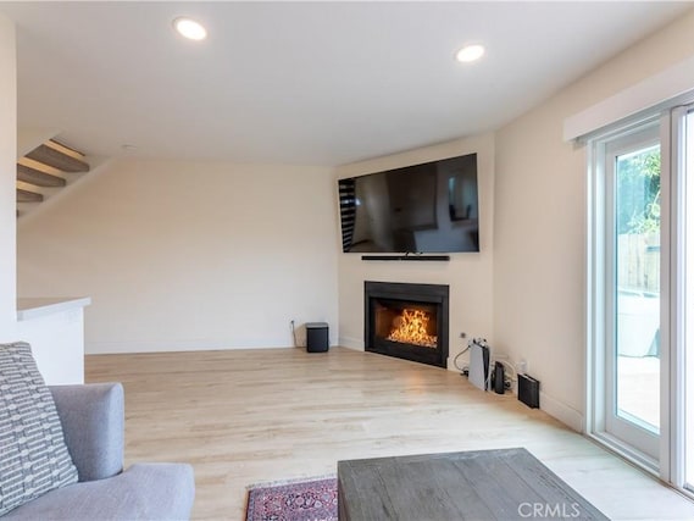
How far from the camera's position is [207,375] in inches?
139

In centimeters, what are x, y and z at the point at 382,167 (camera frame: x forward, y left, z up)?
(428, -41, 109)

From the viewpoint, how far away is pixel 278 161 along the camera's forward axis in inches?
176

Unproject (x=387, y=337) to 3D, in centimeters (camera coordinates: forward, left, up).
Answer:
(442, -49, -94)

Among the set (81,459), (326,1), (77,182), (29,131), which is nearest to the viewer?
(81,459)

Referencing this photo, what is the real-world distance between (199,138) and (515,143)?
2927mm

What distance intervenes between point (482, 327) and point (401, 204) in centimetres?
150

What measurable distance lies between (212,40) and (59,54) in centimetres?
94

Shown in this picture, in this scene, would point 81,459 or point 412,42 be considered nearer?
point 81,459

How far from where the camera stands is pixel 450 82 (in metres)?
2.40

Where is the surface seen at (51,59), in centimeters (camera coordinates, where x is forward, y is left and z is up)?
(204, 173, 118)

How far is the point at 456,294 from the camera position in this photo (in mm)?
3783

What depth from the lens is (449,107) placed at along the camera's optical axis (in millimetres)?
2846

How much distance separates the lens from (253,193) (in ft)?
15.1

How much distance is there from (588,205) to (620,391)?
118 cm

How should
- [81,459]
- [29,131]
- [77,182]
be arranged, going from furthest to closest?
[77,182] → [29,131] → [81,459]

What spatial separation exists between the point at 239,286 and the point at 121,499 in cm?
361

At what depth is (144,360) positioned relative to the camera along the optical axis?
4006 millimetres

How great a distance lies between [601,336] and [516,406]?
2.82ft

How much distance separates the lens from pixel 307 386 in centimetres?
327

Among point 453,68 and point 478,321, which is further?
point 478,321

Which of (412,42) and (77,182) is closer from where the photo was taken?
(412,42)

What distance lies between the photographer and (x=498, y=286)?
11.2ft
